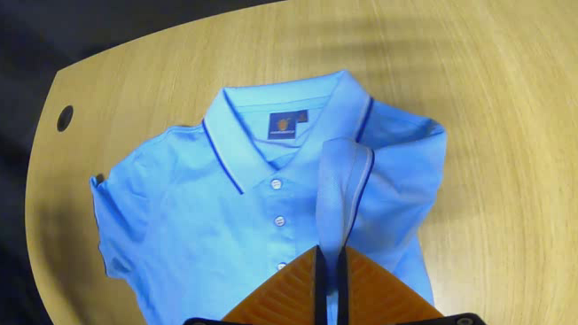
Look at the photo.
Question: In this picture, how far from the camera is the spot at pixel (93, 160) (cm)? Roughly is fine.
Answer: 36 cm

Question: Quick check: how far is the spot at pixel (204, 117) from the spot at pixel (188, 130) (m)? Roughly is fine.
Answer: 0.03 m

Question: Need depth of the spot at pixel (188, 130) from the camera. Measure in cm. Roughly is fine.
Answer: 31 cm

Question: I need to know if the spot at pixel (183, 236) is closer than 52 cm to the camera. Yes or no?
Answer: Yes

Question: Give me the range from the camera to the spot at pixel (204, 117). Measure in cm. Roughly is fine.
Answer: 31 cm

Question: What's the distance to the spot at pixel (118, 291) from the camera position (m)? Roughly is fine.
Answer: 0.30 m

